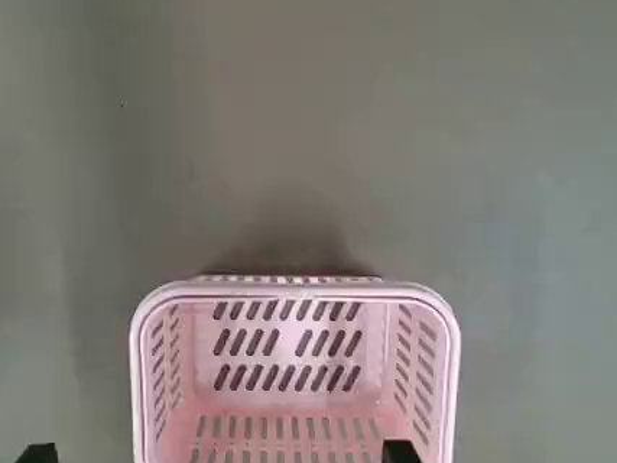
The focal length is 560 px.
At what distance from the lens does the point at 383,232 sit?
23.95 inches

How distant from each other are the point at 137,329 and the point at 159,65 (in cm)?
27.6

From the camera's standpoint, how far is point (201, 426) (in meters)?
0.584

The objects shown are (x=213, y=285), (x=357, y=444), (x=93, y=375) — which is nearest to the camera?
(x=213, y=285)

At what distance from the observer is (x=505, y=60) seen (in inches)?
23.24

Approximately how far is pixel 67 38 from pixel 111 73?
57 mm

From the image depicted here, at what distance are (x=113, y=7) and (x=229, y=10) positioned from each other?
0.118m

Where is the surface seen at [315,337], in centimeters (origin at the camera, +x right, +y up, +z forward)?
(0.7, -11.8, 62.1)

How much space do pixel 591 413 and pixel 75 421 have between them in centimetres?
58.7

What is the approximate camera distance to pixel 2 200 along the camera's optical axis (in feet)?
1.891

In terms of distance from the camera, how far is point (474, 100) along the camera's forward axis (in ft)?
1.949

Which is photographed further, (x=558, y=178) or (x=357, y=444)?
(x=558, y=178)

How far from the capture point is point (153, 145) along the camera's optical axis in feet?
1.900

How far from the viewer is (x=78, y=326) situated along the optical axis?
601 mm

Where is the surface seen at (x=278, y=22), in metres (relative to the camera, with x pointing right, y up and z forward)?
(-0.032, 0.211, 0.570)

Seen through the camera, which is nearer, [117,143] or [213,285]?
[213,285]

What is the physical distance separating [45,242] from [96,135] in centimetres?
13.0

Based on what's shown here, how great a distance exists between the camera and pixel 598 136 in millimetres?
608

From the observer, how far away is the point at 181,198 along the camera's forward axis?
589 millimetres

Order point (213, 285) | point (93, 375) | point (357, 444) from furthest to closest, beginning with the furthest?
1. point (93, 375)
2. point (357, 444)
3. point (213, 285)

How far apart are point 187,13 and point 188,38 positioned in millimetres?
24

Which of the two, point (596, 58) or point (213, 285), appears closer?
point (213, 285)

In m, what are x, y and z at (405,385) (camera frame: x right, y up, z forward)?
(0.098, -0.158, 0.579)
